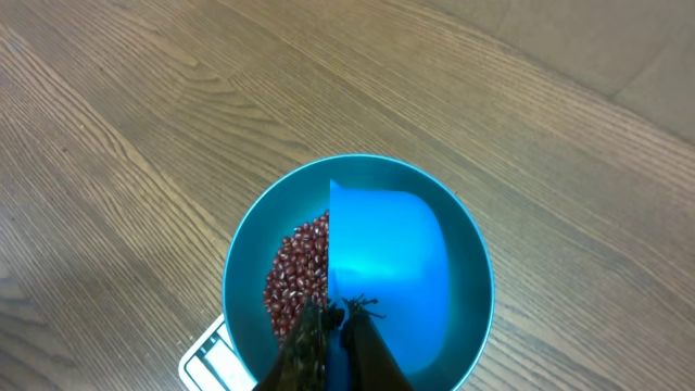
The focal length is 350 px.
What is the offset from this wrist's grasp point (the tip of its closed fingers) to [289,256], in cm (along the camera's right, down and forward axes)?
(-4.2, 1.3, 17.5)

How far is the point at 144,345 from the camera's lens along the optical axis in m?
0.302

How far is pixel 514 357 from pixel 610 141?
24.2 cm

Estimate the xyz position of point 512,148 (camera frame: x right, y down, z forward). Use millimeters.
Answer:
(172, -47, 360)

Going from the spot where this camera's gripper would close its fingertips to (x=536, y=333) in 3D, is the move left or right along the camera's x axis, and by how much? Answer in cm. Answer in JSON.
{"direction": "right", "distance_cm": 16.1}

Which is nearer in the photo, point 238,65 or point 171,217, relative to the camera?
point 171,217

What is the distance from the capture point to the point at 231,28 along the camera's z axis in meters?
0.443

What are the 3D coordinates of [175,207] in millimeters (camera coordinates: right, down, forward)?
(-169, 14, 351)

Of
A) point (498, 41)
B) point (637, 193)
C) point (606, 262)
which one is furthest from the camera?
point (498, 41)

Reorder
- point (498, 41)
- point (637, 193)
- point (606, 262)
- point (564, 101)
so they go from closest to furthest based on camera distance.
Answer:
1. point (606, 262)
2. point (637, 193)
3. point (564, 101)
4. point (498, 41)

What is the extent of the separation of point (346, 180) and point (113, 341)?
249 millimetres

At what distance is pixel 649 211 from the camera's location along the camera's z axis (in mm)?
328

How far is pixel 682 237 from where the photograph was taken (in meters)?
0.318

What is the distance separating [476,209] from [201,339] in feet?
0.886

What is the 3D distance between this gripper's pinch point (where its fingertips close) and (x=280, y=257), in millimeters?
185

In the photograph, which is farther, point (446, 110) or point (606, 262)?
point (446, 110)

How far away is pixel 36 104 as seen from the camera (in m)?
0.410

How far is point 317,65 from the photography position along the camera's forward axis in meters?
0.413

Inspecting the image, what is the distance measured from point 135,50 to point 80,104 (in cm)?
9.3

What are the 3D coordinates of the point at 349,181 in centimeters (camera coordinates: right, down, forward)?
(0.4, -0.9, 27.0)

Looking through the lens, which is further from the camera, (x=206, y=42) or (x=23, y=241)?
(x=206, y=42)

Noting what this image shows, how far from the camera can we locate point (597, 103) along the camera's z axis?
377 mm

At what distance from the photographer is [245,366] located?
200 millimetres

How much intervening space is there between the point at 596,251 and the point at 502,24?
0.870 feet

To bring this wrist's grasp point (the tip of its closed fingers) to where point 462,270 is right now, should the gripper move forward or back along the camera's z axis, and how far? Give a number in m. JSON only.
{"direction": "forward", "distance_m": 0.150}

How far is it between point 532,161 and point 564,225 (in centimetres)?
7.0

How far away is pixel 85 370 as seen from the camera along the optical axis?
0.974 feet
